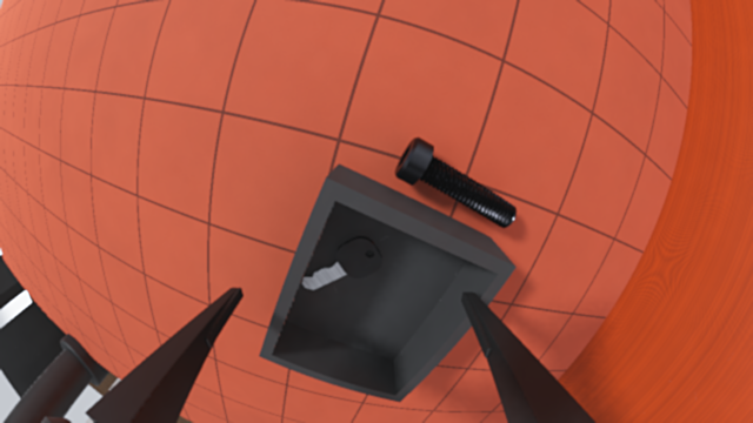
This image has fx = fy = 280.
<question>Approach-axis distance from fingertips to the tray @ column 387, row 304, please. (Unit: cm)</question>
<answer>roughly 2.7 cm</answer>
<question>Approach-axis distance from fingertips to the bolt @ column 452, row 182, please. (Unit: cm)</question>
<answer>roughly 1.6 cm</answer>
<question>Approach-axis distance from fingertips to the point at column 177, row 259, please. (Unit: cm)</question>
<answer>roughly 3.2 cm</answer>
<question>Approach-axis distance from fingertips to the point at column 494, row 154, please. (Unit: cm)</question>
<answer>roughly 3.0 cm</answer>
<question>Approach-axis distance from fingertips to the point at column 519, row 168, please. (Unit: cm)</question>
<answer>roughly 3.0 cm</answer>
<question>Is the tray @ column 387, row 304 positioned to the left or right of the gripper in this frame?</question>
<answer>right</answer>
